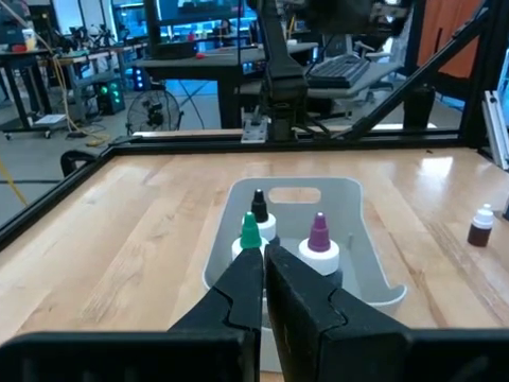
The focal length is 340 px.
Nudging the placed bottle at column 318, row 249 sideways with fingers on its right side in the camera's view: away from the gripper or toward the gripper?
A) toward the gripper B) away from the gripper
A
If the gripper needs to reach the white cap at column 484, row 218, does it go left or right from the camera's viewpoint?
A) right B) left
A
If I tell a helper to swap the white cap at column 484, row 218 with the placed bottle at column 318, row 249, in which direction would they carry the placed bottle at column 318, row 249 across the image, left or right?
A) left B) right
B
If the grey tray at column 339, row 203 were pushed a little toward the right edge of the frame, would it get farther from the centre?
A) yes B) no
A
